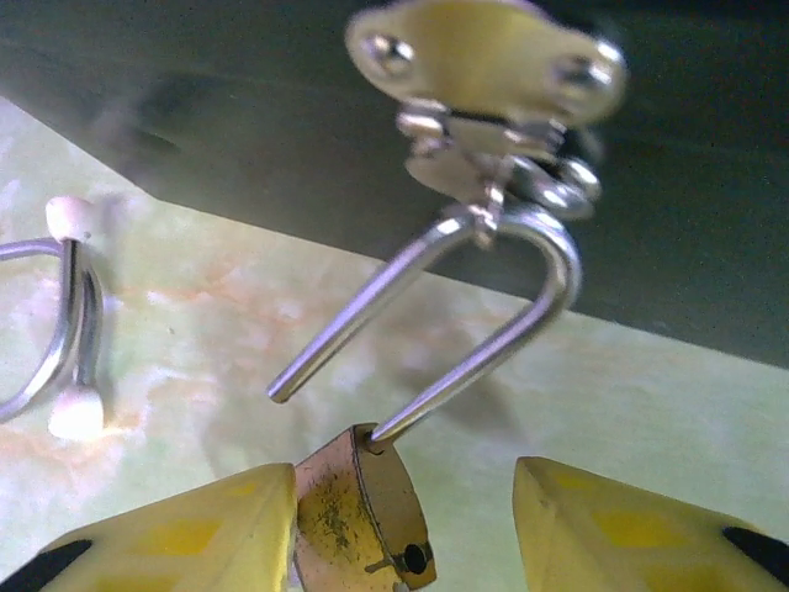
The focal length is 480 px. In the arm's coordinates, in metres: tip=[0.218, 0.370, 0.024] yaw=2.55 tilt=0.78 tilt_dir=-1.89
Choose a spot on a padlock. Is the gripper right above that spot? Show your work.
Padlock: at (358, 524)
Where the gripper would land: (407, 484)
Gap right in the image ~ -0.006 m
Gap up in the image ~ -0.005 m
Image right, in the arm's axes = (cos(yaw), sin(yaw)) = (cos(2.55), sin(2.55)) = (-0.830, 0.558)
Image up, in the arm's axes = (-sin(yaw), cos(yaw)) = (-0.558, -0.830)
Move = gap right * image right + gap up * image up = -0.006 * (-0.830, 0.558) + (-0.005) * (-0.558, -0.830) = (0.008, 0.001) m
New position = tip + move = (0.218, 0.370) + (0.008, 0.001) = (0.226, 0.371) m
Distance to move = sqrt(0.008**2 + 0.001**2) = 0.008 m
Lined up (within 0.02 m)? 0.008 < 0.02, so yes
